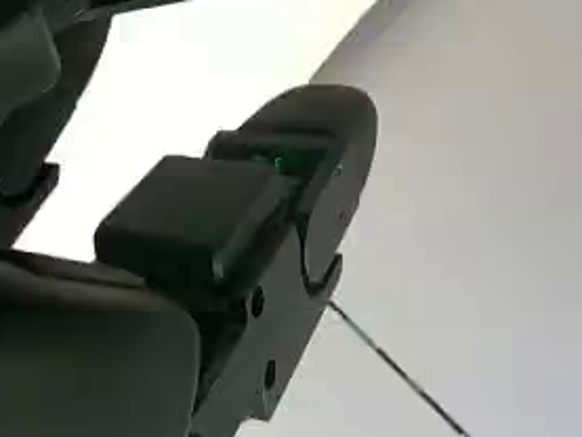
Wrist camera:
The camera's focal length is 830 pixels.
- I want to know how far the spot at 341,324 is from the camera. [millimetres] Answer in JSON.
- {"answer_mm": 564}
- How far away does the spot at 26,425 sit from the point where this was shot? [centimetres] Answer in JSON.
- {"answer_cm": 6.1}
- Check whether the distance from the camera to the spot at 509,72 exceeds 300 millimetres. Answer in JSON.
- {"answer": true}
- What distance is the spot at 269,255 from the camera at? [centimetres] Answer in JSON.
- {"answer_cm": 11.1}
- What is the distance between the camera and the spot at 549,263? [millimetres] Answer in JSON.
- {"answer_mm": 542}
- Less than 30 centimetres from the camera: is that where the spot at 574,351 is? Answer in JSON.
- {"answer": false}
